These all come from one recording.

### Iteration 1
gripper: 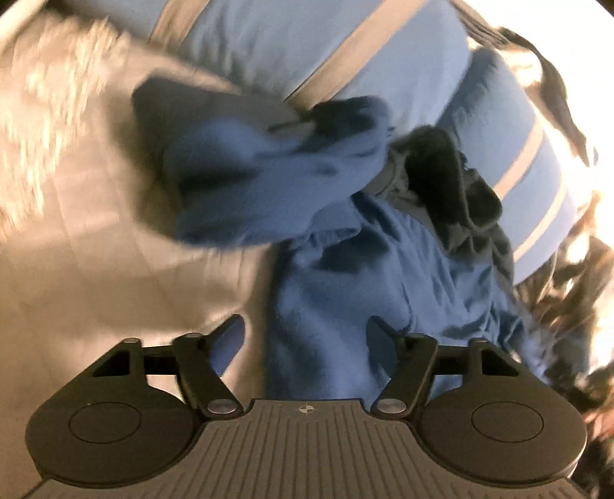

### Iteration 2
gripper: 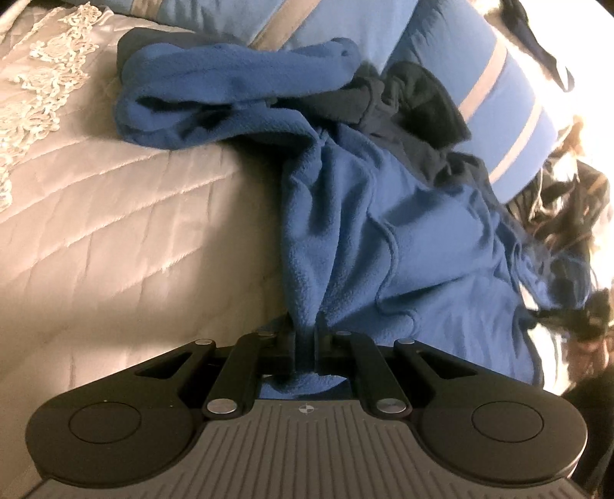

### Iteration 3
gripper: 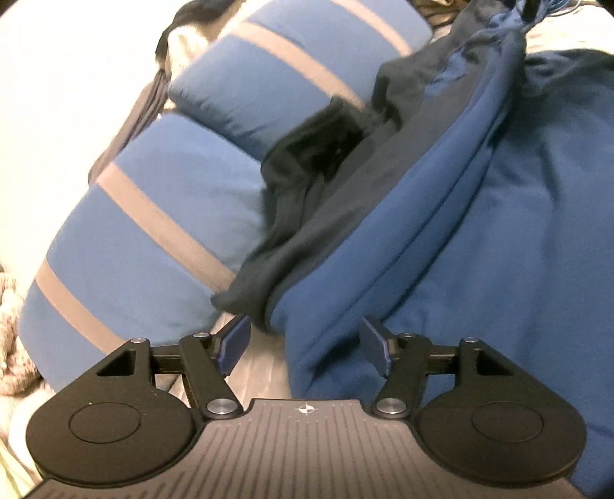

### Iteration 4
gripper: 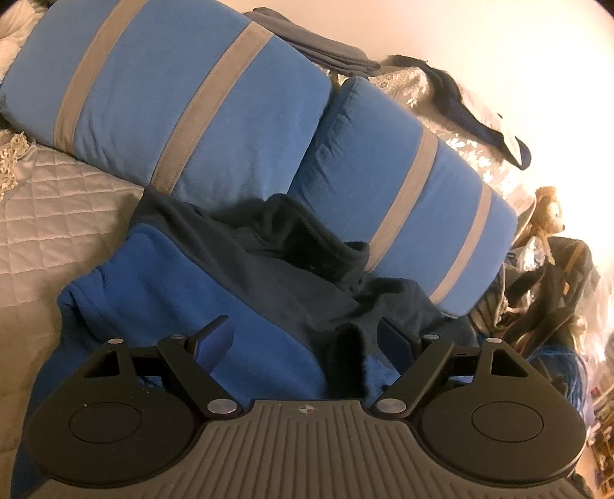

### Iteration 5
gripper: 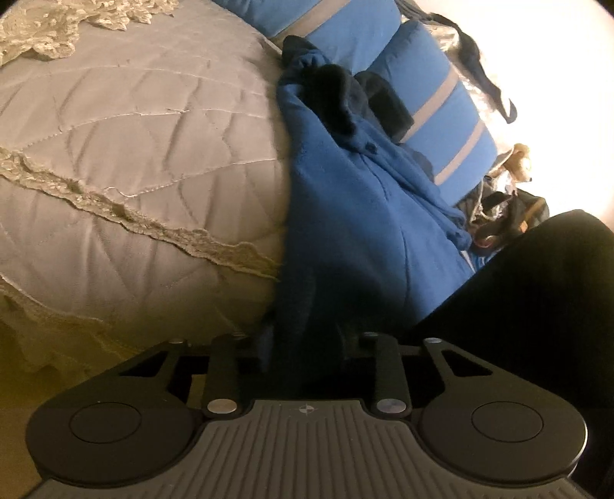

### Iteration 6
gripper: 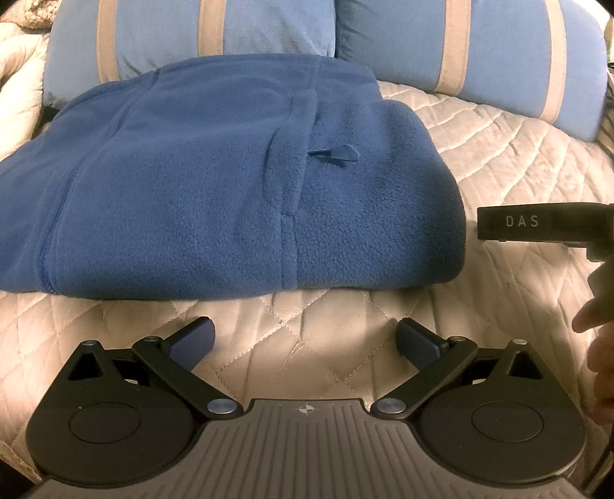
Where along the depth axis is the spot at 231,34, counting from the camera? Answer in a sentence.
The spot at 231,34 has a depth from the camera of 11.8 in.

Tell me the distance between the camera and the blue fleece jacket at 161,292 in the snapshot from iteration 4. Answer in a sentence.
The blue fleece jacket at 161,292 in the snapshot from iteration 4 appears at a camera distance of 9.0 in.

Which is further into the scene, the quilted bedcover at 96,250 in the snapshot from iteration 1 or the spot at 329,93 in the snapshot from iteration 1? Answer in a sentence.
Between the quilted bedcover at 96,250 in the snapshot from iteration 1 and the spot at 329,93 in the snapshot from iteration 1, the more distant from the lens is the spot at 329,93 in the snapshot from iteration 1.

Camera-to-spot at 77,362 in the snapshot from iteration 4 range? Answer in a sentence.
The depth of the spot at 77,362 in the snapshot from iteration 4 is 6.0 in.

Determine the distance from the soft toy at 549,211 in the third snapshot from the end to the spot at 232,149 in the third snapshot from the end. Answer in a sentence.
The segment joining the soft toy at 549,211 in the third snapshot from the end and the spot at 232,149 in the third snapshot from the end has a length of 41.0 in.

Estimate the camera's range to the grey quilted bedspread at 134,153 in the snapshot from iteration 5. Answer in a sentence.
The grey quilted bedspread at 134,153 in the snapshot from iteration 5 is at a depth of 4.1 in.

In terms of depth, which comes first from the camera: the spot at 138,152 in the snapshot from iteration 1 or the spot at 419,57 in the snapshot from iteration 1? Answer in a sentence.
Depth-wise, of the spot at 138,152 in the snapshot from iteration 1 and the spot at 419,57 in the snapshot from iteration 1, the nearer is the spot at 138,152 in the snapshot from iteration 1.

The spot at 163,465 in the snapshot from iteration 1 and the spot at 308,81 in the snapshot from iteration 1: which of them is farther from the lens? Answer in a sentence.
Of the pair the spot at 163,465 in the snapshot from iteration 1 and the spot at 308,81 in the snapshot from iteration 1, the one farther out is the spot at 308,81 in the snapshot from iteration 1.

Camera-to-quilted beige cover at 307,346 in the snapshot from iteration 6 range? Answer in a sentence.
Measured from the camera, the quilted beige cover at 307,346 in the snapshot from iteration 6 is 4.9 in away.

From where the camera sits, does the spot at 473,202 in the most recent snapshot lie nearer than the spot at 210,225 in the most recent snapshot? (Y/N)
N

